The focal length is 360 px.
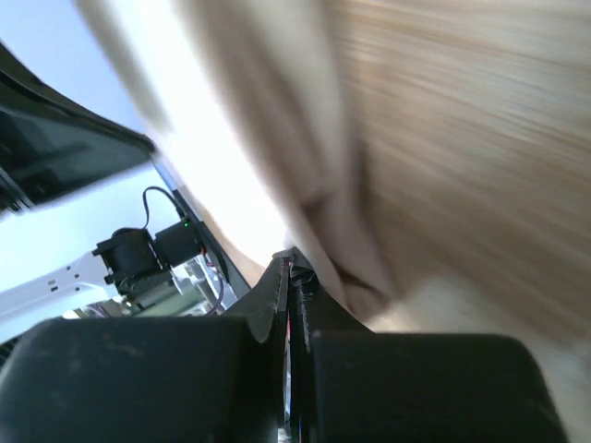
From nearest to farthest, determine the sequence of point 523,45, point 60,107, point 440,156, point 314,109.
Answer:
point 523,45 < point 440,156 < point 314,109 < point 60,107

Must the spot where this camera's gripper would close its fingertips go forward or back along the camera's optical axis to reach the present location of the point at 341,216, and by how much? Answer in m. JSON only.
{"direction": "back", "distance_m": 0.021}

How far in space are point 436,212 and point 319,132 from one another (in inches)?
1.77

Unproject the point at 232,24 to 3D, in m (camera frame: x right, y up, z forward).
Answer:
(-0.022, 0.065, 0.119)

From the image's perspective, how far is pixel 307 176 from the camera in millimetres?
126

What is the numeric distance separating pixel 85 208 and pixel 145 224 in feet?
0.430

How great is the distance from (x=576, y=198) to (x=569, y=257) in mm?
13

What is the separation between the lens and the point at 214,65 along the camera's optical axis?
126 millimetres

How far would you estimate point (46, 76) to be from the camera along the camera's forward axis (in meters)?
0.618

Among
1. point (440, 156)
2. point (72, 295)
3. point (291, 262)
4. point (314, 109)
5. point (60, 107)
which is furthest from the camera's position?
point (72, 295)

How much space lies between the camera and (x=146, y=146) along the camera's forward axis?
22.4 cm

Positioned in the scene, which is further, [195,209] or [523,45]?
[195,209]

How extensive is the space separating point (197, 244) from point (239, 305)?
490 millimetres

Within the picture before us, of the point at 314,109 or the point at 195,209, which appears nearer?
the point at 314,109

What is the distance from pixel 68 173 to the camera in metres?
0.227

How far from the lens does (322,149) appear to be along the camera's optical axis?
4.66 inches

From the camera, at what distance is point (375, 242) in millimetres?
127

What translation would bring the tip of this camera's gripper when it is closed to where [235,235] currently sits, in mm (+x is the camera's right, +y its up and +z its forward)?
(-38, 8, 87)

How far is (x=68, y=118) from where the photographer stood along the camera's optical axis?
0.692 ft

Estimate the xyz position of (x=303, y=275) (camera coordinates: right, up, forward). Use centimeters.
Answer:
(0.2, -1.8, 12.0)

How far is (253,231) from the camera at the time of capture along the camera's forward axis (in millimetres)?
205

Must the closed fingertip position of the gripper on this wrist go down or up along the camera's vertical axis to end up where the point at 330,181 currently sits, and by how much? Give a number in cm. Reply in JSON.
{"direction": "up", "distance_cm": 3.1}

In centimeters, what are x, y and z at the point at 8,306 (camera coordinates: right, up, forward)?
(-35.9, -10.7, 44.5)

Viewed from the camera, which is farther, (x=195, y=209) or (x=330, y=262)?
(x=195, y=209)

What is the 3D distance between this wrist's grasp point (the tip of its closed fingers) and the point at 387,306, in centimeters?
4.2

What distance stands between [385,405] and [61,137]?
0.245 metres

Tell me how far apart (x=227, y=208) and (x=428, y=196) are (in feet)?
0.513
